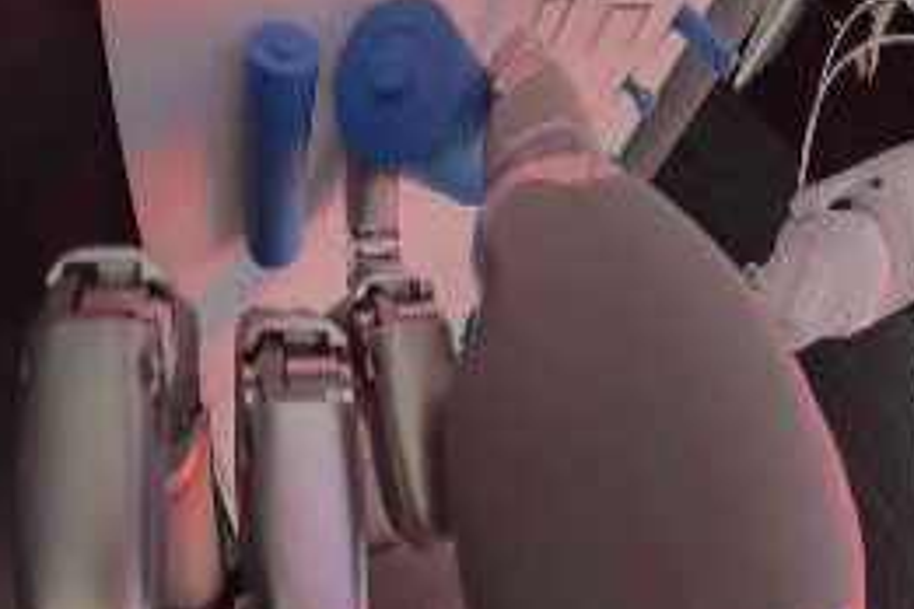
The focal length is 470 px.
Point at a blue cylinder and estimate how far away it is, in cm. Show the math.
Pixel: (278, 138)
Edge pixels: (280, 22), (280, 264)
Apparent size = 264 - 22 = 242 px
Real size ≈ 4.7 cm
Distance from the camera = focal length · real size / apparent size = 470 · 4.7 / 242 = 9.1 cm
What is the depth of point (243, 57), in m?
0.087
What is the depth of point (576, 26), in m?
0.157
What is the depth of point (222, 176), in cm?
10.2
